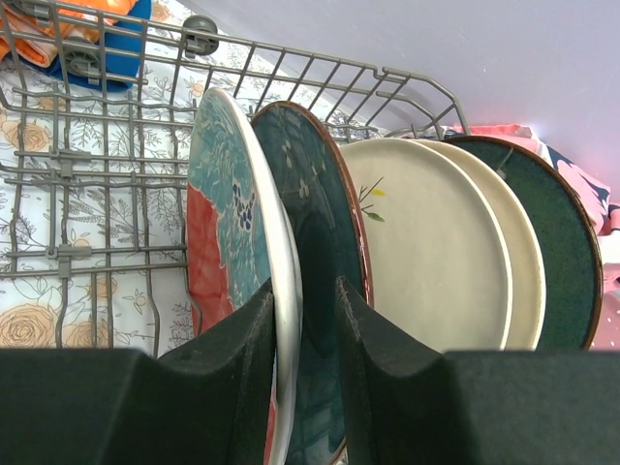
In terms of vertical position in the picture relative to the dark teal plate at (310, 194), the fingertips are further down.
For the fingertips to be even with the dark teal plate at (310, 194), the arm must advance 5.1 cm.
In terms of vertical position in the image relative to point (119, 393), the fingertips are further up.
